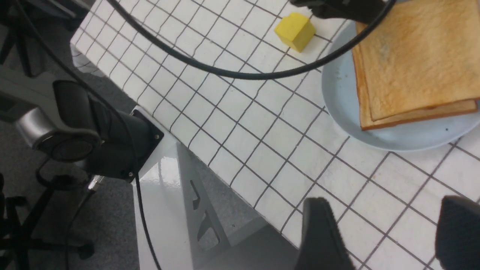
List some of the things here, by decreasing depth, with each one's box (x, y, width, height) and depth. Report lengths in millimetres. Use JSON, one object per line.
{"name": "black office chair", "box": [0, 173, 94, 97], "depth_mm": 1828}
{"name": "light blue plate", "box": [322, 22, 158, 130], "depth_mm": 437}
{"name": "toasted bread slice", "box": [360, 0, 120, 121], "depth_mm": 357}
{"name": "toasted bread slice", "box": [352, 46, 126, 84], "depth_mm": 349}

